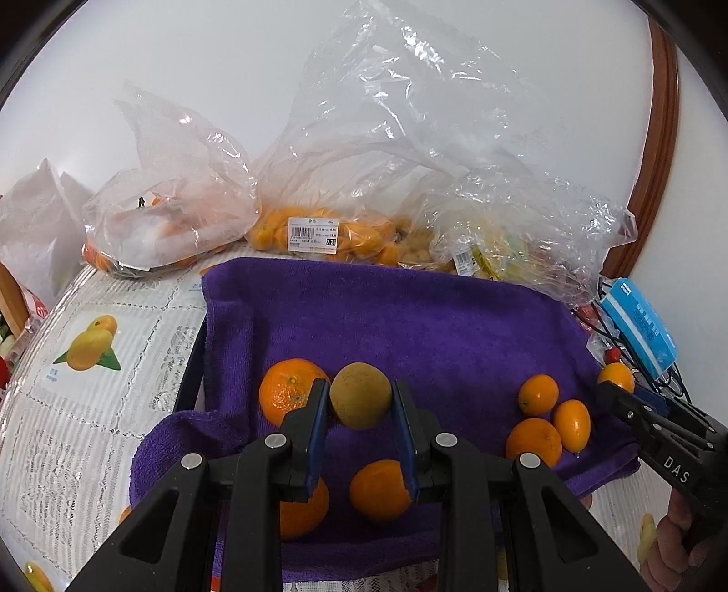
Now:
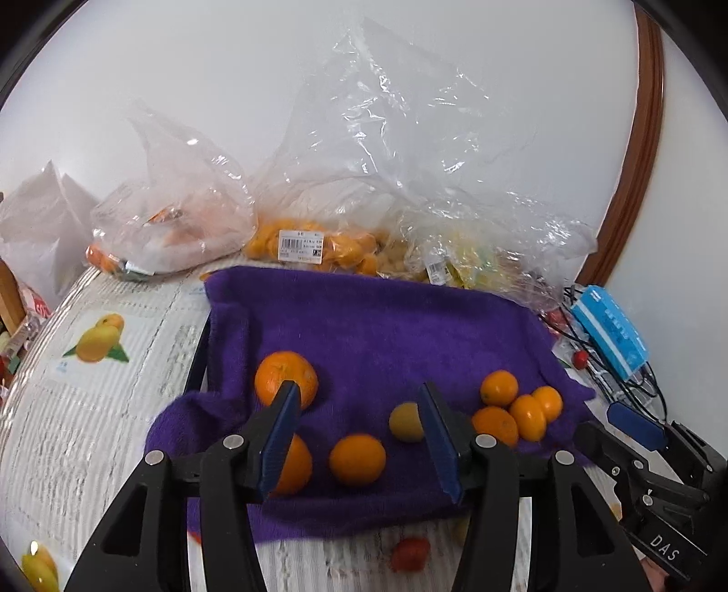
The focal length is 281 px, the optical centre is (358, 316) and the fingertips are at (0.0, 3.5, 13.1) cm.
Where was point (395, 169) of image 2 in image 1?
[425, 135]
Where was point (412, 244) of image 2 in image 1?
[437, 231]
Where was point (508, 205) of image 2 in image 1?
[545, 187]
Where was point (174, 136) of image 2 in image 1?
[165, 116]
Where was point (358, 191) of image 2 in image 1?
[377, 171]
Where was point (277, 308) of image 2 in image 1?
[286, 305]
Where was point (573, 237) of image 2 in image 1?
[617, 224]
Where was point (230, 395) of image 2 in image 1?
[230, 412]
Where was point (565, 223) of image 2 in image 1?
[609, 208]
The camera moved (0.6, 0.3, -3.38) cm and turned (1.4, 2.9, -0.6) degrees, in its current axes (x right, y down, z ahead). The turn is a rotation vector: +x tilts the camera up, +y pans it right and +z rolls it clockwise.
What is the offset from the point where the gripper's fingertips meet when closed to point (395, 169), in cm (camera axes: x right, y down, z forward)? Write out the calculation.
Match in image 1: (425, 135)
Lens distortion: too large to triangulate
Depth by eye: about 14.7 cm
Right of the camera: about 2.1 cm
Down from the camera: about -8.6 cm
Offset = (right, down, depth) - fingertips = (2.1, -8.6, 14.7) - (0.0, 3.5, 13.1) = (2.1, -12.1, 1.6) cm
Between the fingers? no
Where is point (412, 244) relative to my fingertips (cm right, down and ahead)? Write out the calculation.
Match in image 1: (437, 231)
Lens distortion: too large to triangulate
Depth by eye: about 29.9 cm
Right of the camera: about 5.9 cm
Down from the camera: about -8.0 cm
Offset = (right, down, depth) - fingertips = (5.9, -8.0, 29.9) - (0.0, 3.5, 13.1) = (5.9, -11.5, 16.8) cm
Between the fingers? no
